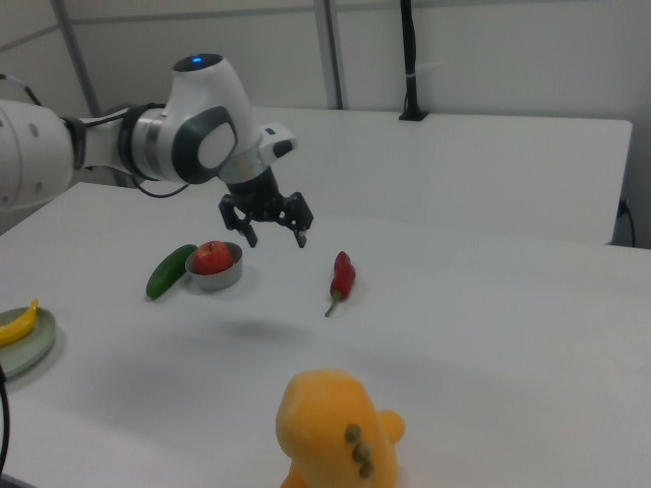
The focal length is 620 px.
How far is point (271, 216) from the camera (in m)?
0.981
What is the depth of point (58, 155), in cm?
61.7
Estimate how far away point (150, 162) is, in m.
0.803
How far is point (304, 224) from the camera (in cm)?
98.3
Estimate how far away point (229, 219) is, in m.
1.023
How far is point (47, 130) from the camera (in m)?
0.608
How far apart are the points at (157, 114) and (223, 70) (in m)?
0.104
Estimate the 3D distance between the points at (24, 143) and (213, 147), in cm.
26.0
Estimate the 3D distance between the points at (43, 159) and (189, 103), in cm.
23.8
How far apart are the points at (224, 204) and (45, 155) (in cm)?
41.6
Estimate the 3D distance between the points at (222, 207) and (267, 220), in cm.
7.6
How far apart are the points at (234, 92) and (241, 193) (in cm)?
16.3
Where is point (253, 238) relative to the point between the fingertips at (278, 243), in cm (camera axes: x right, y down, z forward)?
-4.3, -0.9, 1.0
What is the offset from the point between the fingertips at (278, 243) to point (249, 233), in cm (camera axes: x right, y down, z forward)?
-4.8, -1.7, -0.4
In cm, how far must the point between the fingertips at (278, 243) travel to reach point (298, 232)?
6.1
